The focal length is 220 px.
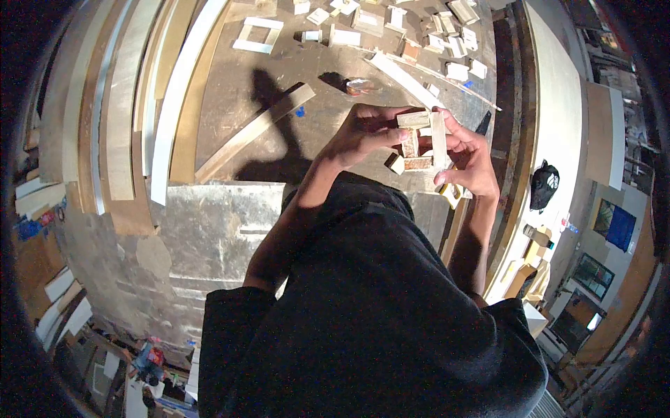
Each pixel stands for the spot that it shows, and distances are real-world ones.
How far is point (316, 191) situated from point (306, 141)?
0.938ft

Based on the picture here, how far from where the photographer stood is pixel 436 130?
23.6 cm

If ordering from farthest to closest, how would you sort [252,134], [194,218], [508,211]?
[194,218]
[508,211]
[252,134]

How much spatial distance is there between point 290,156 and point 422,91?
440 mm

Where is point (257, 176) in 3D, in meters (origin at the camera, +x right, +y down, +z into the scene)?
(-0.221, -0.086, 0.550)

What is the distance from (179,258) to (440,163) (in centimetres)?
163.4

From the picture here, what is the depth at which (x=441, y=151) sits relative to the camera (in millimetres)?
242

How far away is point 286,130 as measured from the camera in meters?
0.53

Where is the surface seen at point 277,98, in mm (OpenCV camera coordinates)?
(-160, -284, 493)

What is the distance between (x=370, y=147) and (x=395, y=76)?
0.42 m

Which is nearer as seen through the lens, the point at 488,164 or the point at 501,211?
the point at 488,164

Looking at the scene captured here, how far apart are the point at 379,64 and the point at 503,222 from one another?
3.601 ft

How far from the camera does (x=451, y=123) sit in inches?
9.55

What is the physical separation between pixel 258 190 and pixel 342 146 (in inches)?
43.39

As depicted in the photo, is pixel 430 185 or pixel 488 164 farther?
pixel 430 185

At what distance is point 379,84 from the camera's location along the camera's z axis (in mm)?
529

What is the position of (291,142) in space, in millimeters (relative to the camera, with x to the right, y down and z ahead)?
(-126, -173, 543)

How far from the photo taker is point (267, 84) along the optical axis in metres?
0.47

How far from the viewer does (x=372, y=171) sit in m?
0.60

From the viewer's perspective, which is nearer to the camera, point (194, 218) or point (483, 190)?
point (483, 190)

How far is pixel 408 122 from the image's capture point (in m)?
0.25

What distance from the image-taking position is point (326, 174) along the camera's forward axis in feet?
0.99

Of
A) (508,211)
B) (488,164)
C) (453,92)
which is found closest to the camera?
(488,164)
